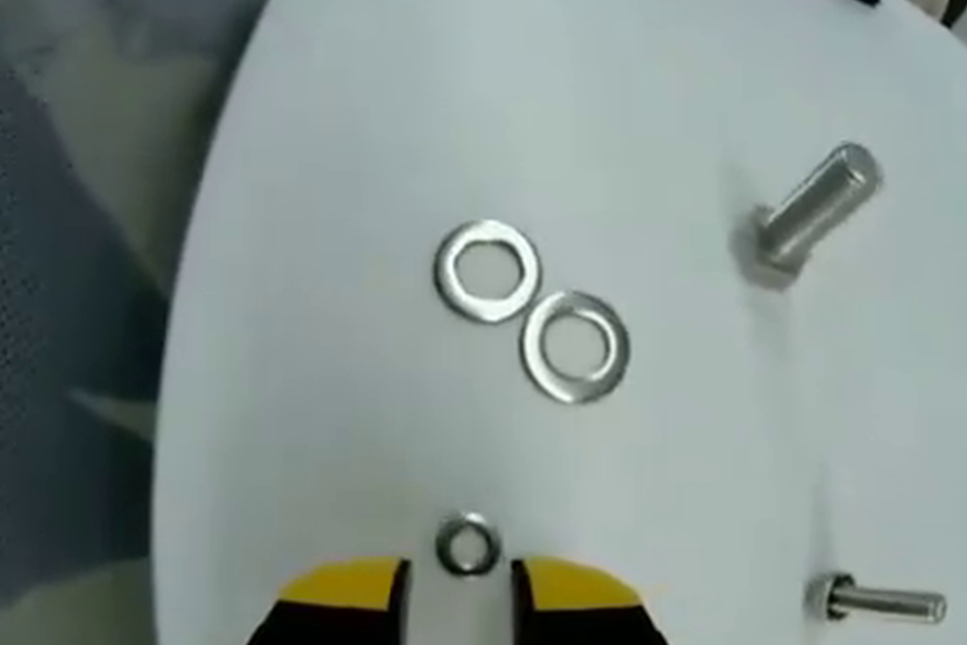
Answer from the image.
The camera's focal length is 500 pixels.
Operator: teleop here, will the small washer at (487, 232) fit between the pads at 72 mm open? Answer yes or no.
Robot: Yes
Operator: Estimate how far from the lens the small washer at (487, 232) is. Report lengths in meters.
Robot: About 0.161 m from the camera.
